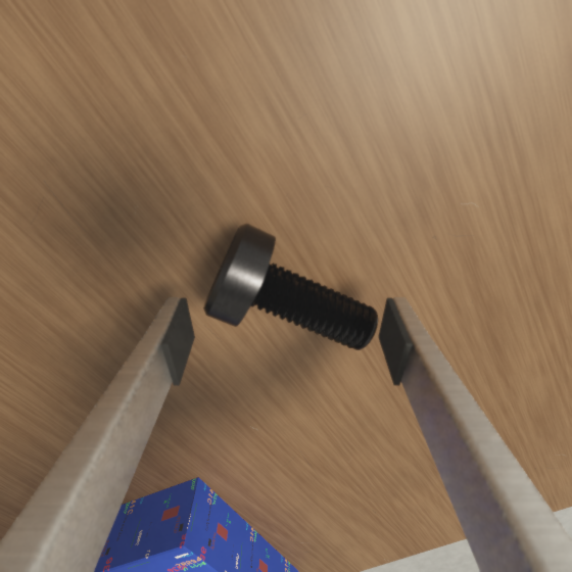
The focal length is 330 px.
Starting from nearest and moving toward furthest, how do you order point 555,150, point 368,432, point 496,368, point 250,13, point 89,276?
point 250,13
point 555,150
point 89,276
point 496,368
point 368,432

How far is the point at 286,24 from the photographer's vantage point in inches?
4.18

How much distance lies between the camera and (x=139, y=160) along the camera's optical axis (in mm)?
124

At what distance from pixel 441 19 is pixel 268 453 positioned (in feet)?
0.73

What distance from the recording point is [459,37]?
109 mm

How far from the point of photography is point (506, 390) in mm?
185

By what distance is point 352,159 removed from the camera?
0.13 m

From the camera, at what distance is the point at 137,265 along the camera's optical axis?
0.474ft

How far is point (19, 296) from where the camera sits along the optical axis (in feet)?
0.49

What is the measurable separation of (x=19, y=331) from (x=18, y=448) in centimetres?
9.2

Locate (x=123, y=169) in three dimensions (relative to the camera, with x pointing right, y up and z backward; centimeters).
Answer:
(-6.2, 4.5, -12.6)

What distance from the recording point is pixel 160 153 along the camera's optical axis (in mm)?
123

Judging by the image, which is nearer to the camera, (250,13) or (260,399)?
(250,13)

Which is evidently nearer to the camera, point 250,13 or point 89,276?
point 250,13

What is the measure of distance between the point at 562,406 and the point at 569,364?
0.107ft

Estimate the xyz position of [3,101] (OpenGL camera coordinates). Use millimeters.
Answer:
(-98, 64, -115)

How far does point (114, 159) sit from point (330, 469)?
0.21 meters
